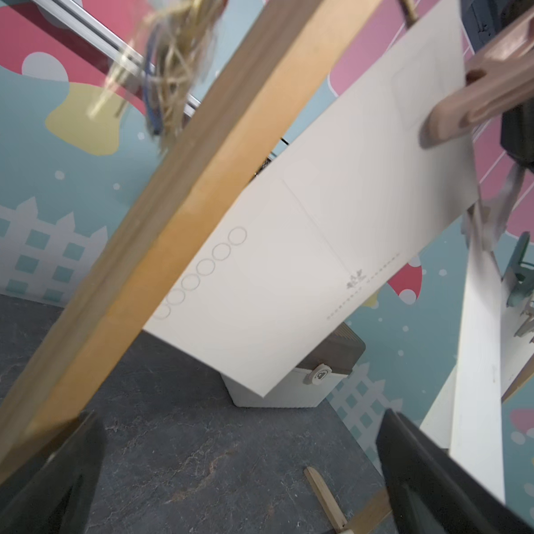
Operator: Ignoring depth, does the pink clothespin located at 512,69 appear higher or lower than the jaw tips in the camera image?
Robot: The pink clothespin located at 512,69 is higher in the camera image.
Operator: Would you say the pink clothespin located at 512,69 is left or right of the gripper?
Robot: Right, judging by the image.
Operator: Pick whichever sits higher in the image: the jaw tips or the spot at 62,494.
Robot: The jaw tips are higher in the image.
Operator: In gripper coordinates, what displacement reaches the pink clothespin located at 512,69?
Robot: Go 98 millimeters right, 97 millimeters up and 62 millimeters forward.
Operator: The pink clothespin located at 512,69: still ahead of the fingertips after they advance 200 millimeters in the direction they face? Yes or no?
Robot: No
